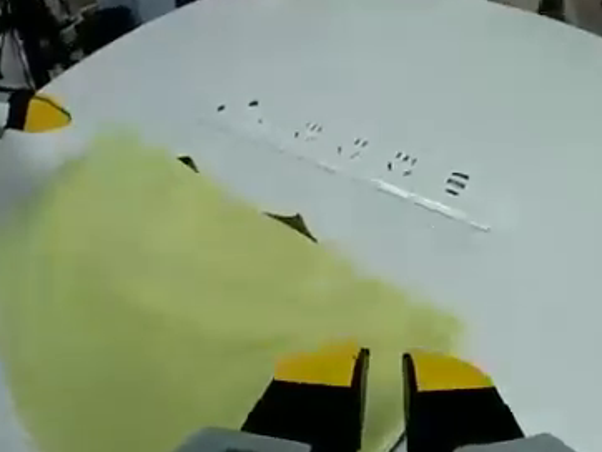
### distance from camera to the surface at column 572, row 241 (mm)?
184 millimeters

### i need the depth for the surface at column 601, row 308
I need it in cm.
15.2 centimeters

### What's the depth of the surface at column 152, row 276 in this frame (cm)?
21.1 centimeters

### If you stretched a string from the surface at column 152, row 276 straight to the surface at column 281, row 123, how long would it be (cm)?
17.2 centimeters

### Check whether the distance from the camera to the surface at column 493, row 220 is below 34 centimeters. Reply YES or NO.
YES

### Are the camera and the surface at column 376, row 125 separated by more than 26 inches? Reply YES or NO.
NO

